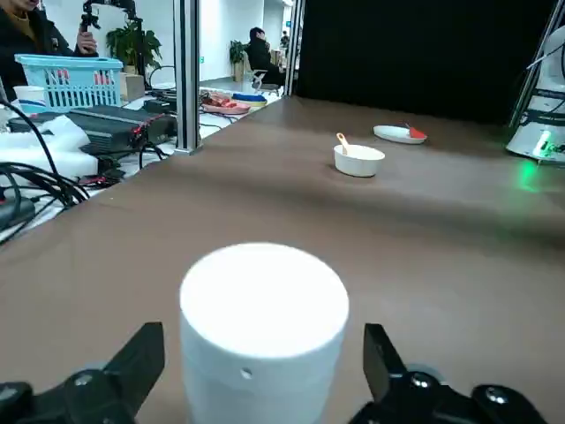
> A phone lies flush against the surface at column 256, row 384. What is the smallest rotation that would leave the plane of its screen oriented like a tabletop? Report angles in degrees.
90
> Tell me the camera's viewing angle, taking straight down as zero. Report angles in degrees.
64
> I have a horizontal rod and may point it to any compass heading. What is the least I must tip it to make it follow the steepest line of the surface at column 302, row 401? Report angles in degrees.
89
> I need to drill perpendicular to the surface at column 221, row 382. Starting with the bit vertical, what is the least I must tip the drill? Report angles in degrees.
90
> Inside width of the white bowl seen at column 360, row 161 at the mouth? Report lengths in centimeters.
10.6
